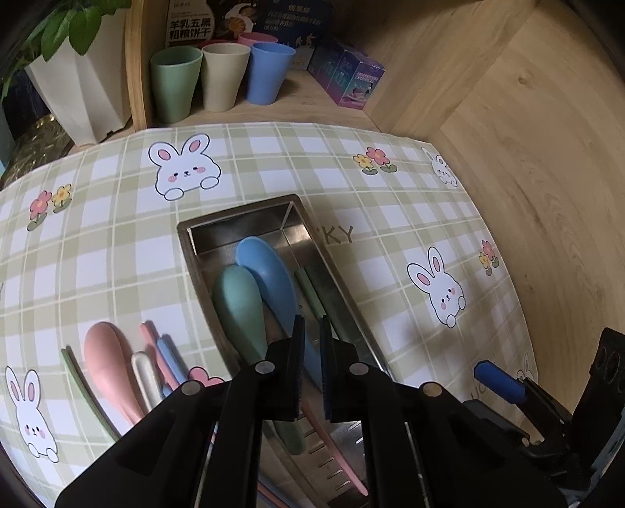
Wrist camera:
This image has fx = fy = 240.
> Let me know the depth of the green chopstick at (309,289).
Looks like 19.7 centimeters.
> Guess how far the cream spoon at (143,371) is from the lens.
Depth: 12.1 centimeters.
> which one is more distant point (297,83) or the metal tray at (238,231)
Point (297,83) is deeper.
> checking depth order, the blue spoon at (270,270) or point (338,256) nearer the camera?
The closer one is the blue spoon at (270,270).
